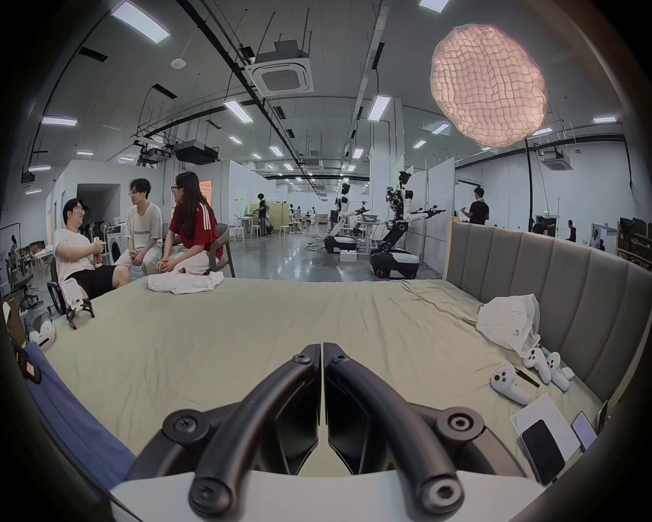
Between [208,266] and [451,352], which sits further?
[208,266]

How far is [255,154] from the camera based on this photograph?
666.5 centimetres

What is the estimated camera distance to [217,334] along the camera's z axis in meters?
0.497

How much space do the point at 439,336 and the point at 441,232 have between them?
100.70 inches

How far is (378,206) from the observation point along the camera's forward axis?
557.7cm

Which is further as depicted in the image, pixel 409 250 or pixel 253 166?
pixel 253 166

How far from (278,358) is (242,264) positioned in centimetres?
323.6

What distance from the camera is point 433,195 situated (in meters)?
2.741

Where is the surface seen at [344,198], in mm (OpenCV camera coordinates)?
(386, -1314, 3910)

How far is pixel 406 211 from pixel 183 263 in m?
2.489

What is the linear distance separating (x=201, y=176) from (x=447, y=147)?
9.680 metres

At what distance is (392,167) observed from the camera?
17.360ft

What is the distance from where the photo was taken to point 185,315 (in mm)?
568

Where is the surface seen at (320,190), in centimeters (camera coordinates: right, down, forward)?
(-21.9, -272.4, 704.7)

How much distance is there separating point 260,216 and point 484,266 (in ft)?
22.491

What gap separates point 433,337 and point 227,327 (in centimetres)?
64.4

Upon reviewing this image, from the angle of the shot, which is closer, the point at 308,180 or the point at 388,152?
the point at 388,152

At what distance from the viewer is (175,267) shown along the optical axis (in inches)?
40.66

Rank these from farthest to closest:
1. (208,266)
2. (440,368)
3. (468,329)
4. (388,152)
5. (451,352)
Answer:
(388,152) → (208,266) → (468,329) → (451,352) → (440,368)

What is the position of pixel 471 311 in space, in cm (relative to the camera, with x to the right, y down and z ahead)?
(58.7, 20.1, 62.4)

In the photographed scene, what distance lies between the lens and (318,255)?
400.6 cm

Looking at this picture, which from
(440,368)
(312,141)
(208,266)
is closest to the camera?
(440,368)

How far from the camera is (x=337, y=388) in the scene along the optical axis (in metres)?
0.073
